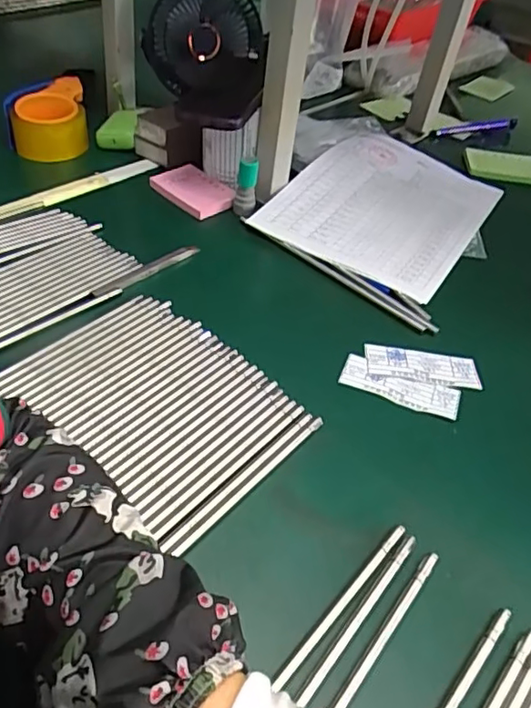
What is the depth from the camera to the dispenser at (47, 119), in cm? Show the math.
Opposite edges: (57, 77), (57, 162)
True size across the line of sight ≈ 11.5 cm
Apparent size = 162 - 77 = 85 px
Focal length ≈ 590 px
Distance from the camera = focal length · true size / apparent size = 590 · 11.5 / 85 = 79.8 cm
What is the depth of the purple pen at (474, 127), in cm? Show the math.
Opposite edges: (431, 133), (517, 121)
True size across the line of sight ≈ 13.1 cm
Apparent size = √((517 - 431)² + (133 - 121)²) = 87 px
Distance from the camera = focal length · true size / apparent size = 590 · 13.1 / 87 = 88.8 cm
